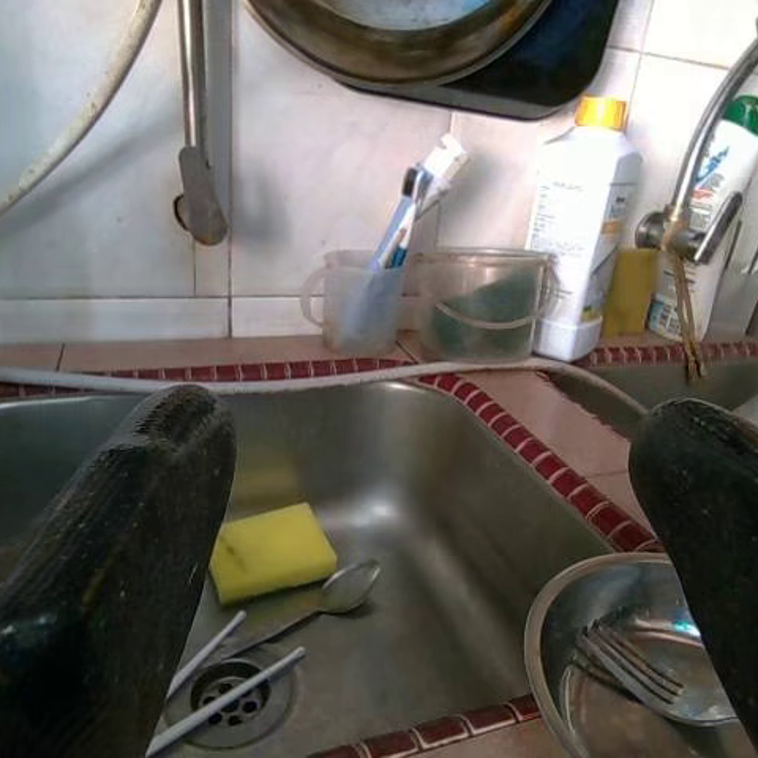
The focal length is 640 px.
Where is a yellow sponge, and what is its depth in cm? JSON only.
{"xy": [270, 551], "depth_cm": 49.8}
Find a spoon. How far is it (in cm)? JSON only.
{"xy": [345, 592], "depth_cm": 49.3}
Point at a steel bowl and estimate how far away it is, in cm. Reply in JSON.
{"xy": [632, 591], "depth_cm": 27.8}
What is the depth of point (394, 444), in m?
0.55
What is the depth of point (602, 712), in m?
0.24
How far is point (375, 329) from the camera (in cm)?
54.1
